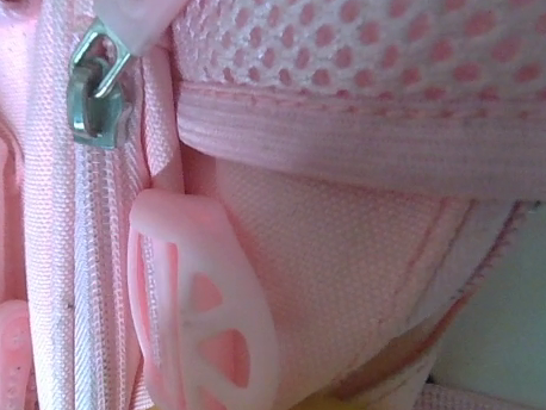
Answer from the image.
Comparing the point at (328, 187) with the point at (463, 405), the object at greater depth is the point at (463, 405).
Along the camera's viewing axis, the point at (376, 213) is 2.5 inches out.
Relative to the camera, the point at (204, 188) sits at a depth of 3.0 inches.
